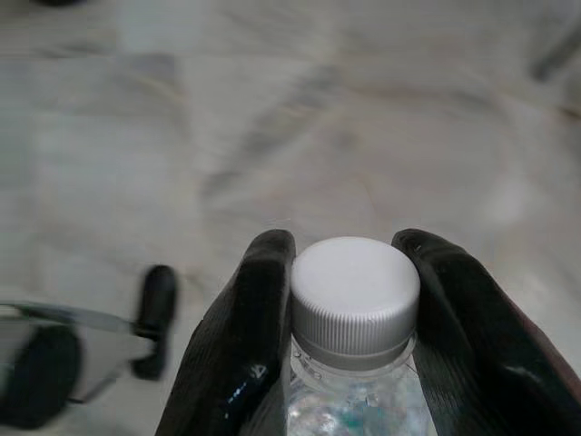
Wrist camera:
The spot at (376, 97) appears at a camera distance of 34.1 inches.
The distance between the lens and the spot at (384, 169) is 33.2 inches.
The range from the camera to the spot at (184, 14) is 35.7 inches.
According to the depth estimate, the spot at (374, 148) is 33.4 inches from the camera.
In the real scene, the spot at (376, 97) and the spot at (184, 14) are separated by 20.3 inches, point to point.
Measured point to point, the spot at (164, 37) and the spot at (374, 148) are 22.7 inches apart.
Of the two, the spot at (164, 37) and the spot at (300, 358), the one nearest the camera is the spot at (300, 358).
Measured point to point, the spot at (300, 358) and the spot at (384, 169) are 31.7 inches apart.
